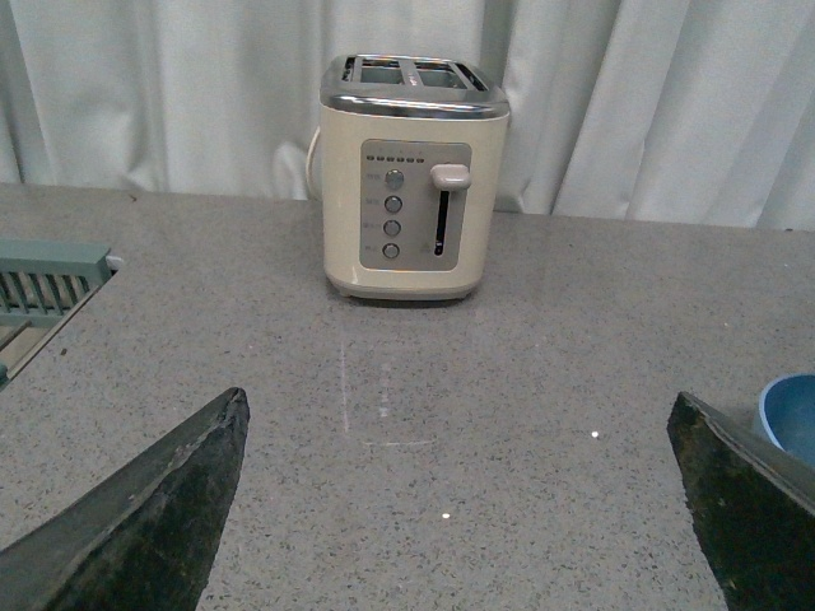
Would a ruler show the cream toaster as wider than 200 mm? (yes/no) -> no
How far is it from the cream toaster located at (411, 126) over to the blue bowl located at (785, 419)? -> 337 mm
